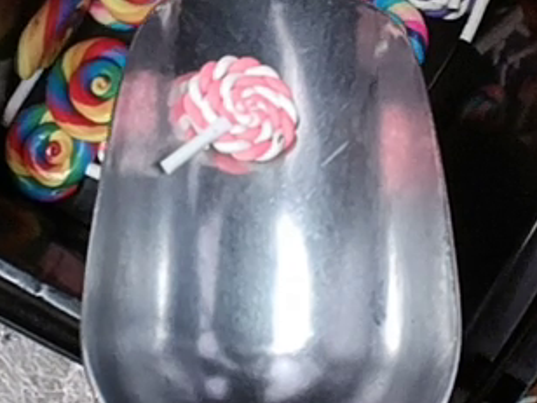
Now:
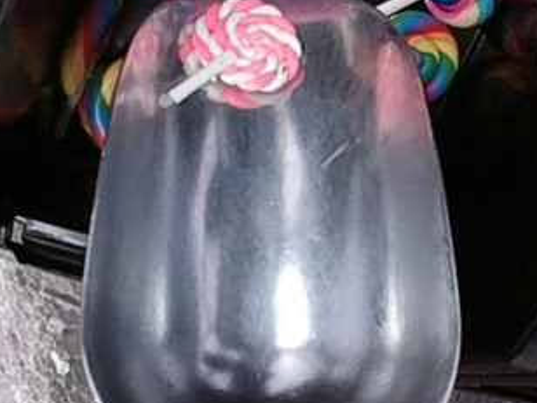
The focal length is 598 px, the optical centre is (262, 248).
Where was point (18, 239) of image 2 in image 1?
moved
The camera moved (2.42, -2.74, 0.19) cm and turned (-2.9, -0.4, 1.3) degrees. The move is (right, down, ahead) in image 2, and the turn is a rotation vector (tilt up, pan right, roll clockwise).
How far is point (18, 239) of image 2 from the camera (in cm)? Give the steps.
Match in image 1: it moved, so can't triangulate
Depth ≈ 12.4 cm
